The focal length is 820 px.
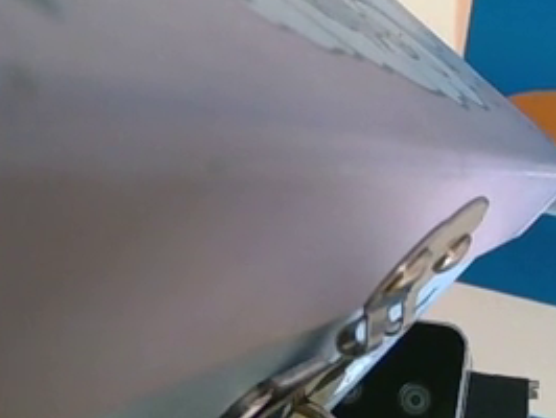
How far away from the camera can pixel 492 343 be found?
759 mm

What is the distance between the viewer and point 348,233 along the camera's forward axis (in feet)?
0.28

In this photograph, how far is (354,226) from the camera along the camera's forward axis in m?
0.09

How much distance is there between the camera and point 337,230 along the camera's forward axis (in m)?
0.08

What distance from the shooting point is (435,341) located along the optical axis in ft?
0.72

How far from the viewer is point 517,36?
0.68 m
